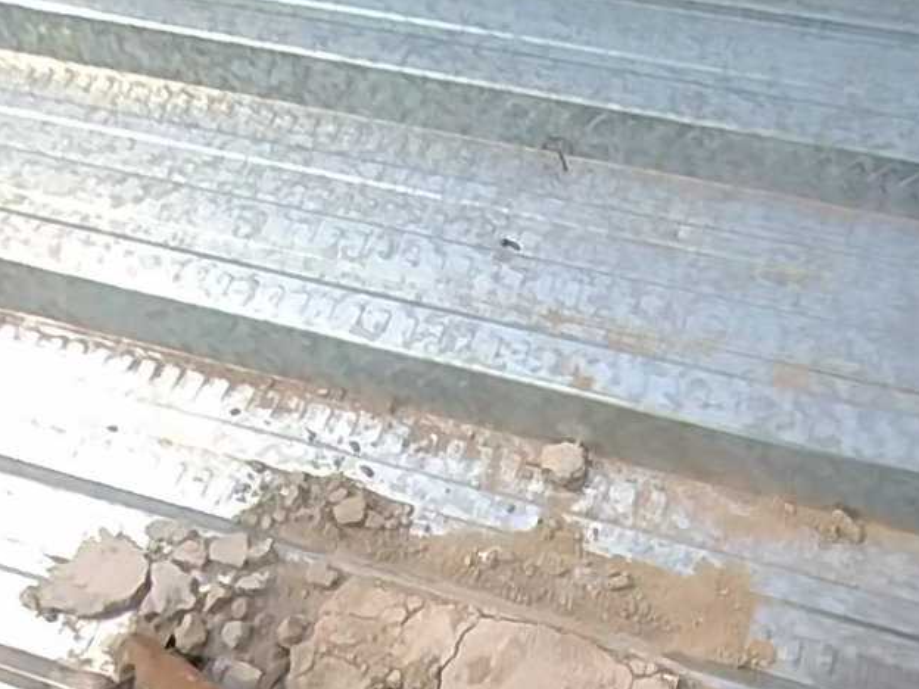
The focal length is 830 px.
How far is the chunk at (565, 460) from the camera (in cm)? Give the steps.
Opposite edges: (539, 459), (586, 459)
Actual span ≈ 4.2 cm
Span in pixels = 586 − 539 = 47 px
Depth = focal length × actual span ÷ span in pixels = 830 × 4.2 ÷ 47 = 74.2 cm
